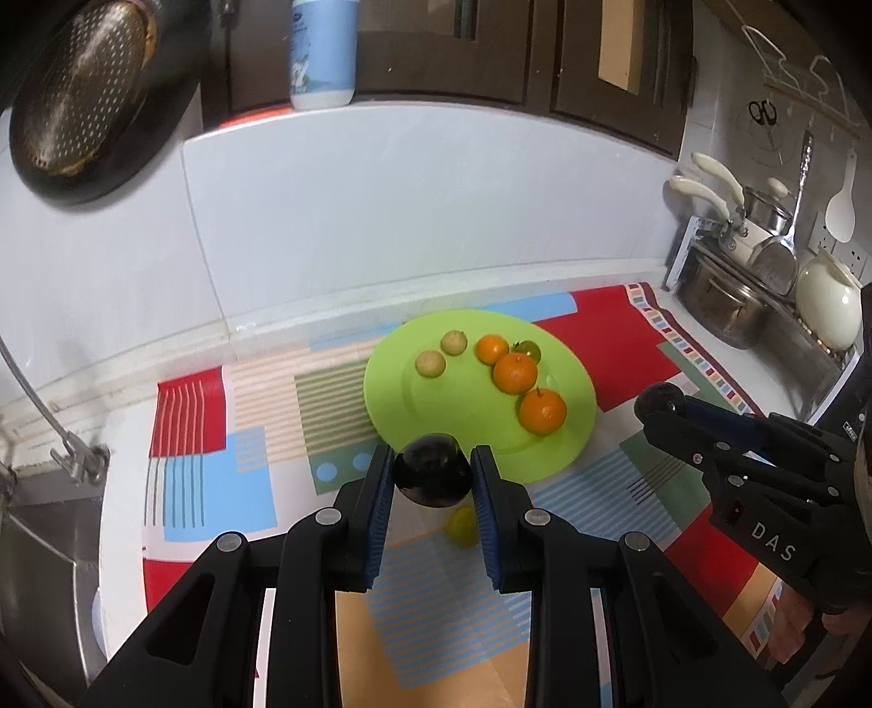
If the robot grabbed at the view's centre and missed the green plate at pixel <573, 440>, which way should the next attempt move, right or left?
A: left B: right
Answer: B
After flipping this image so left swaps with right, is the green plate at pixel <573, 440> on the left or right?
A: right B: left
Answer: B
